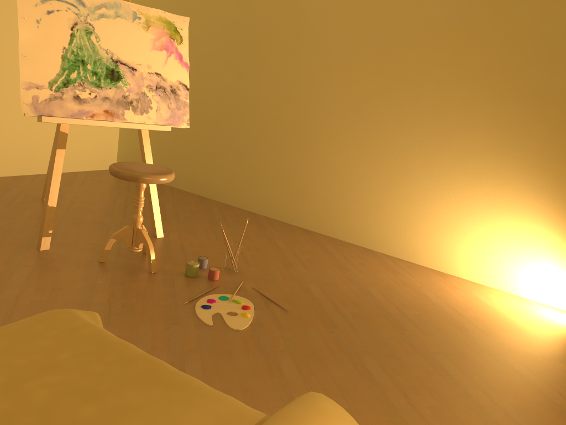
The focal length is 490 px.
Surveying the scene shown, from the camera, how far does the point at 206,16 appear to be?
4.34 metres

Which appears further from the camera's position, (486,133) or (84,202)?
(84,202)

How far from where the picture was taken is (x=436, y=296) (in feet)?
10.2

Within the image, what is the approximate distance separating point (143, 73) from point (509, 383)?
2.62 metres

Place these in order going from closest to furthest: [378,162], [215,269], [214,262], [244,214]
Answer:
[215,269] → [214,262] → [378,162] → [244,214]

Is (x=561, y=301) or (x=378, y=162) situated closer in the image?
(x=561, y=301)

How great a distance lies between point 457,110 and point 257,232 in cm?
170

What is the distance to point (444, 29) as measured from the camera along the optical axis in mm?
3388

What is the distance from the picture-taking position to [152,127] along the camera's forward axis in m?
3.09

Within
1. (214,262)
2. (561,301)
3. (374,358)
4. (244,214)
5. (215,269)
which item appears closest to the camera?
(374,358)

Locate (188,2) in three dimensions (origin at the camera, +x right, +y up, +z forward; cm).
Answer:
(-85, 189, 442)

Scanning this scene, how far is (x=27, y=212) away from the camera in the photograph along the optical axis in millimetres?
3337

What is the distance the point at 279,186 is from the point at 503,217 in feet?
5.82

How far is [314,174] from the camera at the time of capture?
4023 millimetres

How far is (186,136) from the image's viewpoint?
4634 millimetres

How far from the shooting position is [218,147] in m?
4.47

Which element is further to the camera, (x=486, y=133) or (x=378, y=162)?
(x=378, y=162)

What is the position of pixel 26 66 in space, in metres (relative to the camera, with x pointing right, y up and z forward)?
(-1.33, 0.76, 2.55)

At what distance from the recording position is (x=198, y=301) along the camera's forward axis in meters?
2.45

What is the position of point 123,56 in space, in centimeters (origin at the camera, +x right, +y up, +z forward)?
(-95, 93, 293)

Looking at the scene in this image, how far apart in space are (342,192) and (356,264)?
71 cm

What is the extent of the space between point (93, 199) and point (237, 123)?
1369 mm

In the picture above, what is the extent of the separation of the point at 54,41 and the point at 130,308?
1509 millimetres
